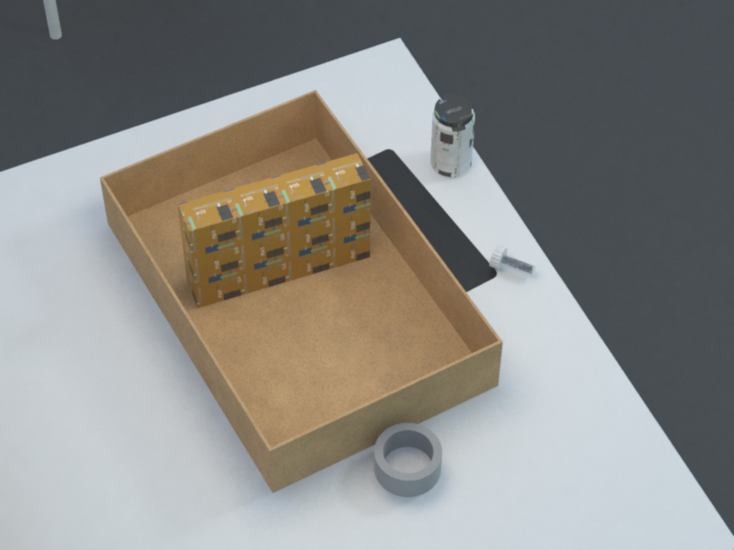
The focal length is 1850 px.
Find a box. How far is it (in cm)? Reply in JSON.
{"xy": [276, 230], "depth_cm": 291.1}
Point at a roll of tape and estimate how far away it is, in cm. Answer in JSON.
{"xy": [411, 440], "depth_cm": 282.1}
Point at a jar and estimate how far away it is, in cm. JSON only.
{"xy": [452, 135], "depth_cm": 307.6}
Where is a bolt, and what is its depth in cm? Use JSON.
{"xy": [503, 258], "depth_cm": 303.0}
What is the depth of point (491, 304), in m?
3.003
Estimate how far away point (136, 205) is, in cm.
310.1
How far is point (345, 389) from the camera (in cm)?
289.8
